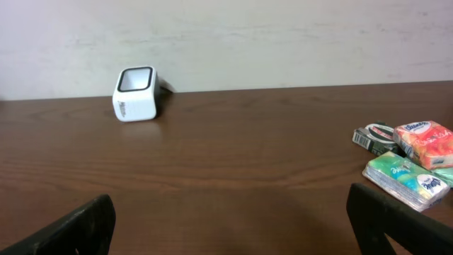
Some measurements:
- Should the TCP slide left or right to align with the small dark carton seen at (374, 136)?
= right
- How far away along the pointing direction is the small dark carton from the gripper fingertips (inches)? Digits only.
= 10.0
- From the camera, how far is the orange-red wrapped pack seen at (425, 144) (inches)? Digits only.
= 11.7
- how far in front of the tool tip is the green-and-teal pack seen at (405, 176), along the approach
Answer in inches. Digits only.
= 6.1
- left/right distance from the fingertips to the green-and-teal pack seen at (405, 176)
Answer in inches. Digits only. Positive means right.
= 8.6
